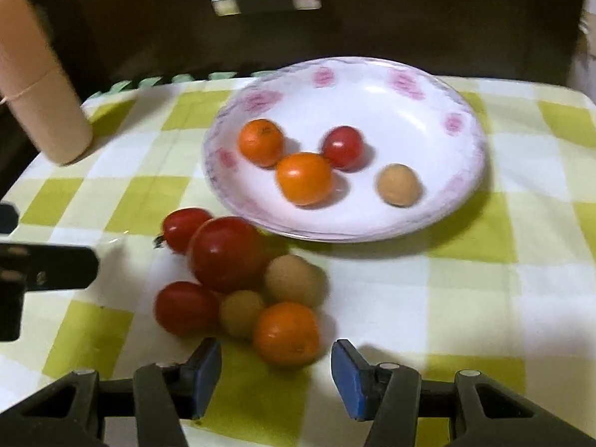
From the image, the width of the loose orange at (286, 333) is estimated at 3.1 centimetres.
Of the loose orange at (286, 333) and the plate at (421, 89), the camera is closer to the loose orange.
